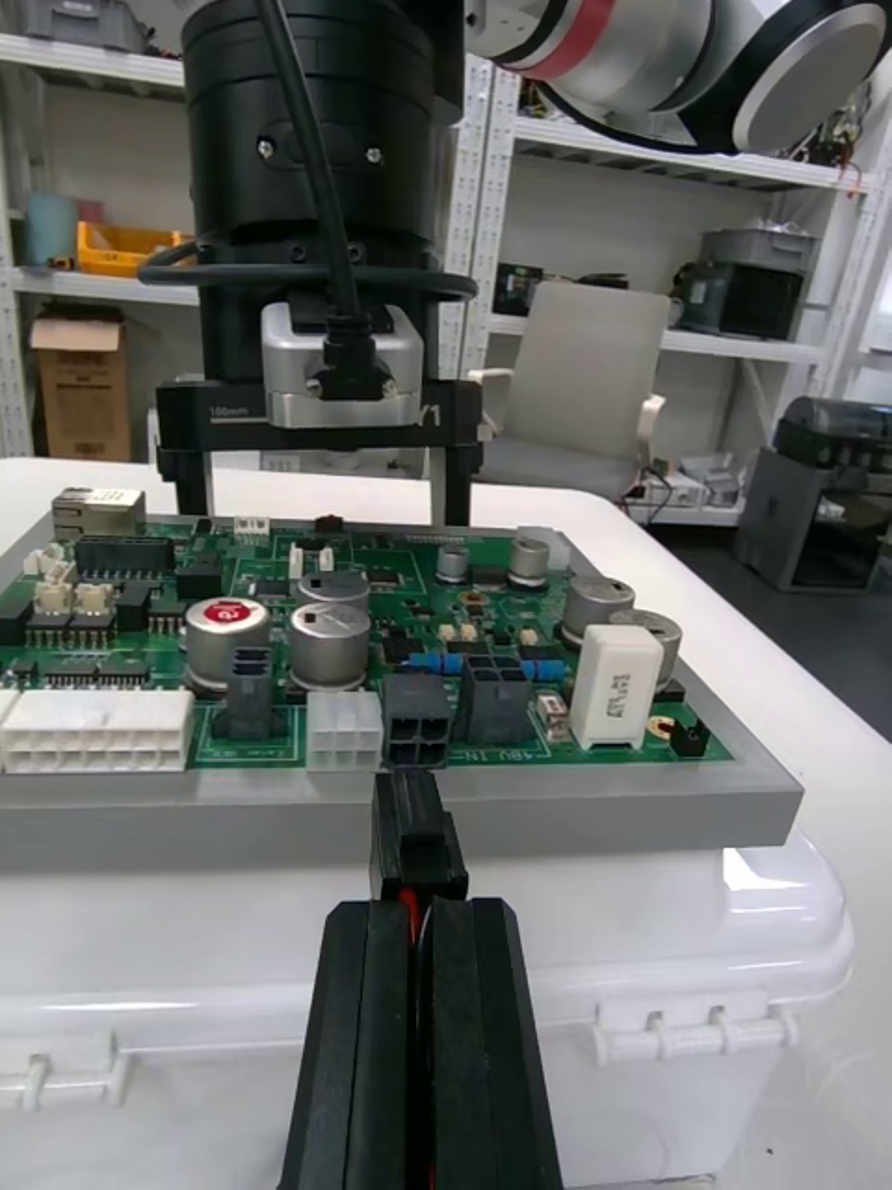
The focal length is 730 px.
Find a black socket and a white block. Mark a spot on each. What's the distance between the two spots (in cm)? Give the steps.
Black socket: at (419, 716), depth ≈ 13.3 cm
White block: at (616, 687), depth ≈ 14.4 cm
Offset in the image plane ≈ 3.9 cm
Depth offset = 14.4 - 13.3 = 1.1 cm
Total distance = √(offset in the image plane² + depth offset²) = √(3.9² + 1.1²) = 4.1 cm
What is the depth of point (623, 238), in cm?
292.1
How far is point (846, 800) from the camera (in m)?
0.387
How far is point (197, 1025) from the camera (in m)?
0.144
